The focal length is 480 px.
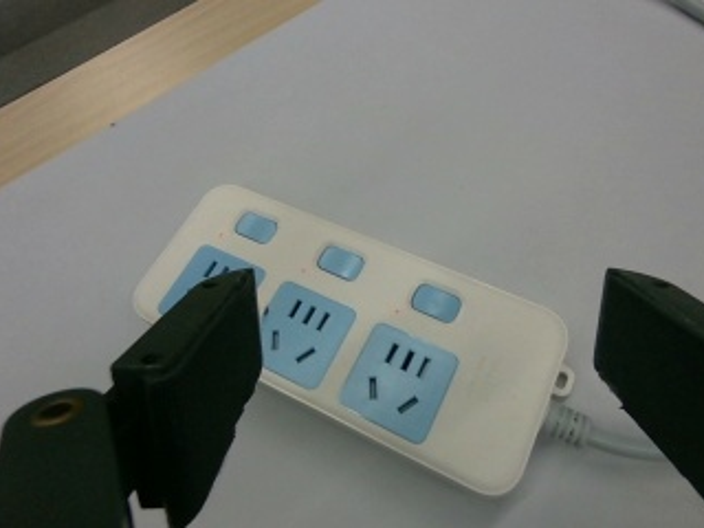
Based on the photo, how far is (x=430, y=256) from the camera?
22.4 centimetres

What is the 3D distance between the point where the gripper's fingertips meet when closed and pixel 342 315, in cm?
7.7

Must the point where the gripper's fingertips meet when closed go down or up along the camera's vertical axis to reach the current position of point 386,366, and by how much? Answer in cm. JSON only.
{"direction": "down", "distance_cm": 3.0}

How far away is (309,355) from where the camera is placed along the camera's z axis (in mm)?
180

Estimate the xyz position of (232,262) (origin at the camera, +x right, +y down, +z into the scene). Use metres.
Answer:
(-0.049, 0.000, 0.204)

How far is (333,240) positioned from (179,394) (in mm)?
136

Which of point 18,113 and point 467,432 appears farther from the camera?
point 18,113

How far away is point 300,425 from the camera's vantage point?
0.656ft

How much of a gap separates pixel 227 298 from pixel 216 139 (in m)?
0.211

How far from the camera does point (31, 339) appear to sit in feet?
0.781

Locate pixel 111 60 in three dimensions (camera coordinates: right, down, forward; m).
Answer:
(-0.174, -0.148, 0.361)

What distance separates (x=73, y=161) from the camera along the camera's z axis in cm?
28.8

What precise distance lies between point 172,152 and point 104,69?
5.24 inches

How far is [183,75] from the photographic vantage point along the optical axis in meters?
0.338

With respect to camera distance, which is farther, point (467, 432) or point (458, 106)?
point (458, 106)

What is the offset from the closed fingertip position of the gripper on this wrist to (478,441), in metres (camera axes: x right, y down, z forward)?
(0.024, 0.052, 0.046)

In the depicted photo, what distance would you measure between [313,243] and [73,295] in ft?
0.429

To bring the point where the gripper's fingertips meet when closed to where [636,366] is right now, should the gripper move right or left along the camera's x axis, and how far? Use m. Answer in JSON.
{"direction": "right", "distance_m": 0.033}

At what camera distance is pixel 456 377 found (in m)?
0.168

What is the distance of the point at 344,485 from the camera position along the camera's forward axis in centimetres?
18.7

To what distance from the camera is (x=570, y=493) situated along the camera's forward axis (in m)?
0.174

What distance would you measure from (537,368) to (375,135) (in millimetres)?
154

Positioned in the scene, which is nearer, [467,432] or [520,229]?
[467,432]

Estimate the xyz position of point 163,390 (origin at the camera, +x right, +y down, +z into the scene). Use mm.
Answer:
(-26, 17, 68)

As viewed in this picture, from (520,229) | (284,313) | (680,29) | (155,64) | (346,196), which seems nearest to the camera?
(284,313)

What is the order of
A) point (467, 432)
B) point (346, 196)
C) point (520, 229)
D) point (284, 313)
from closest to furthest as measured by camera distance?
point (467, 432) → point (284, 313) → point (520, 229) → point (346, 196)

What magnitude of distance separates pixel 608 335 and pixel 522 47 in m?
0.242
